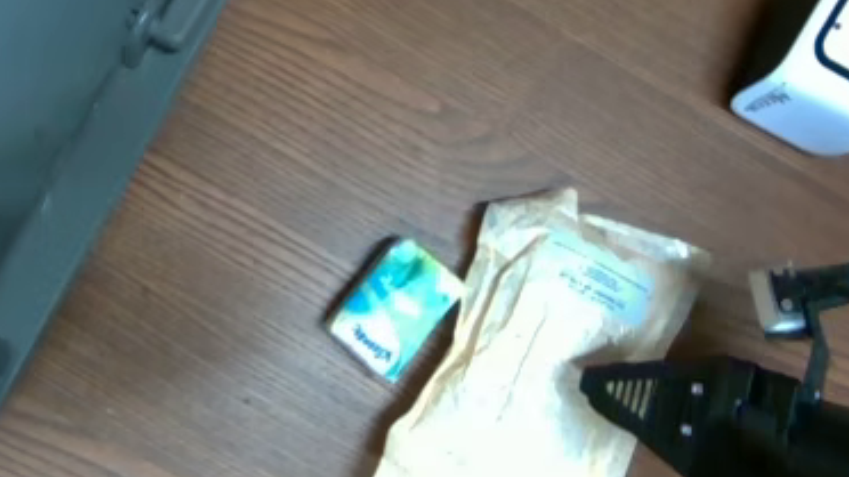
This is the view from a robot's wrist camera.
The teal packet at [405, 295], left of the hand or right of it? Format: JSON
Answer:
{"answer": "right"}
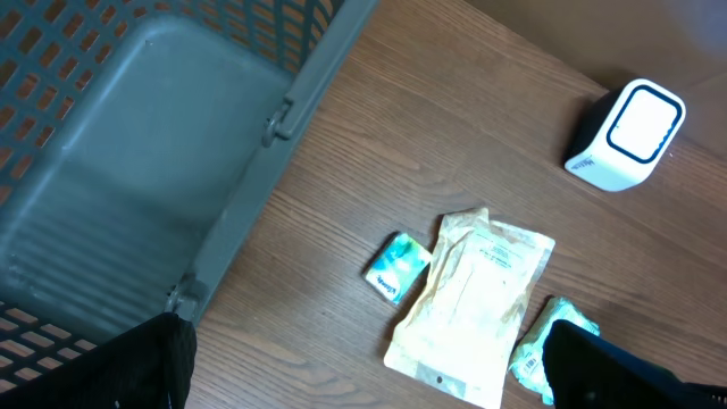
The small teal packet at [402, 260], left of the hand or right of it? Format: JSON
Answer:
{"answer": "right"}
